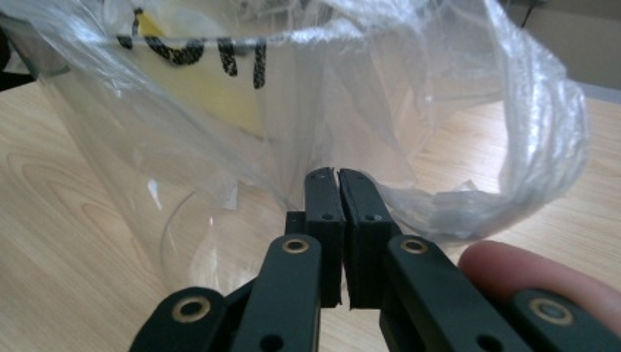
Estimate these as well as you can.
Operator: Depth of the spot at pixel (27, 131) minus depth of the spot at pixel (538, 248)?
Robot: 9.4 cm
Operator: Estimate the distance from the camera to the spot at pixel (134, 255).
Robot: 21.2 cm
Operator: Could you figure out which of the spot at pixel (504, 255) and the spot at pixel (32, 112) is farther away?
Robot: the spot at pixel (32, 112)
Operator: Looking at this photo, is the spot at pixel (46, 255) farther from the camera than the spot at pixel (434, 163)?
Robot: no
Operator: Roughly how far is the spot at pixel (46, 255) from the spot at pixel (134, 255) in the actual scene?
Robot: 5.8 cm
